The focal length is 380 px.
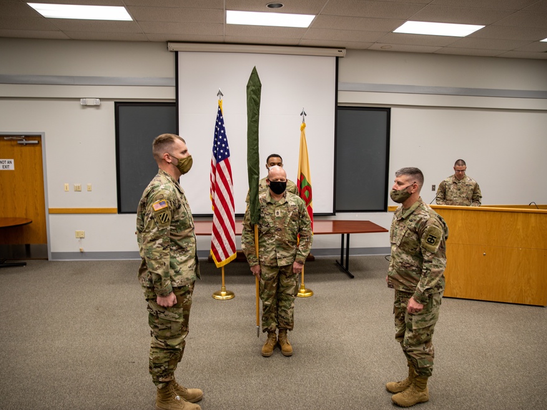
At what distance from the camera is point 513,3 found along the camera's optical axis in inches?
163

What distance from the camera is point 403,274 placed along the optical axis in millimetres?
2414

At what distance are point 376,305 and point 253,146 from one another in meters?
2.40

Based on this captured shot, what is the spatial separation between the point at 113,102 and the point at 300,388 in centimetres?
497

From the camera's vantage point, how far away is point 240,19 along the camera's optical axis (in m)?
4.77

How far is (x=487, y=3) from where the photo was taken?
164 inches

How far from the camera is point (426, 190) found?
6.43 metres

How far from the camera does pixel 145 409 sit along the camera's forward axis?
2465 millimetres

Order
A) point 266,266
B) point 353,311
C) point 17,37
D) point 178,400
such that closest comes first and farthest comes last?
point 178,400 → point 266,266 → point 353,311 → point 17,37

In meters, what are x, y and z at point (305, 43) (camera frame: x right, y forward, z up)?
(0.49, 5.74, 2.44)

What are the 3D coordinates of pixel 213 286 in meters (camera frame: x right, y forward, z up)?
(-0.77, 4.89, -1.04)

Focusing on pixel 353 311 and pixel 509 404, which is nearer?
pixel 509 404

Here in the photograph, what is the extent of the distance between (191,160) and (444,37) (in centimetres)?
460

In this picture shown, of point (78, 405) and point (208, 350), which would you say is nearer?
point (78, 405)

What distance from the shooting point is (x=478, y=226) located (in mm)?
4282

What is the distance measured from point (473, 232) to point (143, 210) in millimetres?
3716

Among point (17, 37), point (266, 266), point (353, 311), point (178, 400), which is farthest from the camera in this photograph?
point (17, 37)

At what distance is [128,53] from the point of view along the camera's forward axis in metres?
5.70

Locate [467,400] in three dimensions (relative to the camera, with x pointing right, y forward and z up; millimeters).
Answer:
(1316, 2549, -1326)

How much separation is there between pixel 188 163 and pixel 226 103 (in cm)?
364

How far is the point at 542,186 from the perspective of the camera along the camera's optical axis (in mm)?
6743

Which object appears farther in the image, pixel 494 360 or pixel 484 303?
pixel 484 303

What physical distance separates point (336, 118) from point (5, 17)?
4.57 m
